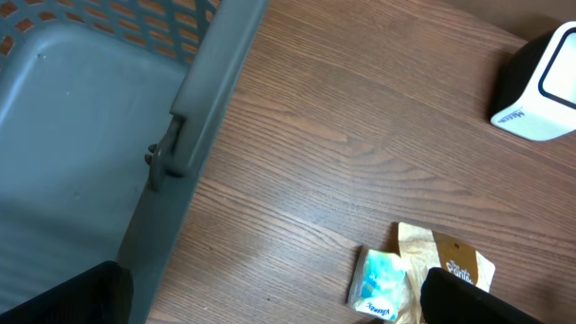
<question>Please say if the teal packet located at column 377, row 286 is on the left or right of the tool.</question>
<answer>right</answer>
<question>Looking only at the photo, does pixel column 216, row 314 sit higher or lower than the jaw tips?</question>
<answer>Lower</answer>
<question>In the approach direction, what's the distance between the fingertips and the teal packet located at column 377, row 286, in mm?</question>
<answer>187</answer>
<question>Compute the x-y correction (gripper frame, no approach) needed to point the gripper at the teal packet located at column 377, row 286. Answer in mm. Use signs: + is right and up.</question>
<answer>(119, -199)</answer>
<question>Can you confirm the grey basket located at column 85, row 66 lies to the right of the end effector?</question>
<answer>No</answer>
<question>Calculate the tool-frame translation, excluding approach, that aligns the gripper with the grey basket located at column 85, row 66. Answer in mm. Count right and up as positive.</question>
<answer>(-214, 27)</answer>
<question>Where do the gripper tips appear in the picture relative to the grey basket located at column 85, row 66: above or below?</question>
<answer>Below</answer>
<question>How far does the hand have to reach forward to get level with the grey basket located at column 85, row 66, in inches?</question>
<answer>11.6</answer>
